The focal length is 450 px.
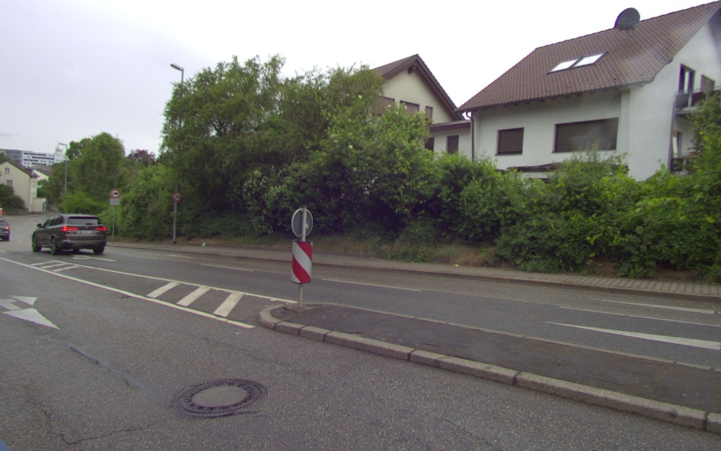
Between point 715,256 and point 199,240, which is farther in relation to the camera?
point 199,240

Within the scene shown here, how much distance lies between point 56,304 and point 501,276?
10.3 meters

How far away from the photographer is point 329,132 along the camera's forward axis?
18.3 m

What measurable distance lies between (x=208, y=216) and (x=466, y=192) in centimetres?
1575

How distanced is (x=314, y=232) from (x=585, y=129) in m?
13.4

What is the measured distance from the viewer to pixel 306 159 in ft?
67.1

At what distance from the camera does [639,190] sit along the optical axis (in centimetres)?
1288

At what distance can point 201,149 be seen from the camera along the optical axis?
21.5 metres

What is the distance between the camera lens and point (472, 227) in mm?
15478

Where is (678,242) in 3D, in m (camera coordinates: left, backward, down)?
(-7.66, -11.34, 0.38)

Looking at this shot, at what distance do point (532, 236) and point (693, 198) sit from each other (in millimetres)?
3856

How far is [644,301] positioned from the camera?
11879 mm

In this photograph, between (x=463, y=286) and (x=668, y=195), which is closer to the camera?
(x=463, y=286)

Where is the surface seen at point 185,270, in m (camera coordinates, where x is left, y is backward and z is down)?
(5.48, -13.89, 1.37)

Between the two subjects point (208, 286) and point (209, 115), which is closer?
point (208, 286)

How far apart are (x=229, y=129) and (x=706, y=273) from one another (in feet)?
74.7

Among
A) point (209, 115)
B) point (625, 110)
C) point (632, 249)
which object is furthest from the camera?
point (209, 115)

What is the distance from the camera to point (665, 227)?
11.6 m

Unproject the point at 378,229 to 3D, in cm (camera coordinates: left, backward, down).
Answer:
(-70, -1811, 14)

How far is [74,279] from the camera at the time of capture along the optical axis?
10724 millimetres

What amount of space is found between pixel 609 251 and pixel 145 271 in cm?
1305

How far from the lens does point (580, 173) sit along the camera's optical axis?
1312cm

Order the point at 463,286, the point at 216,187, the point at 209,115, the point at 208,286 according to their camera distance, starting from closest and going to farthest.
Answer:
1. the point at 208,286
2. the point at 463,286
3. the point at 209,115
4. the point at 216,187
